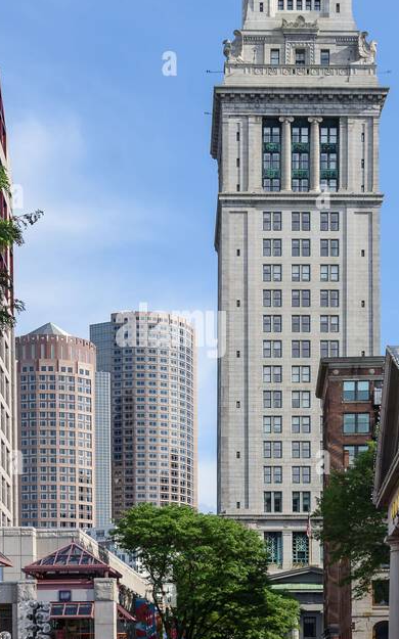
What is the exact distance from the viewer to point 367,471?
72430 mm

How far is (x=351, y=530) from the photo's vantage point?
69.8 meters

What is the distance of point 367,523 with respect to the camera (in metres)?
70.4

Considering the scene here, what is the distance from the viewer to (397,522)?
53.1m

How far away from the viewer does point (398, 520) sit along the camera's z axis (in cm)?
5240

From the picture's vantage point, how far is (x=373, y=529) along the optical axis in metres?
70.3
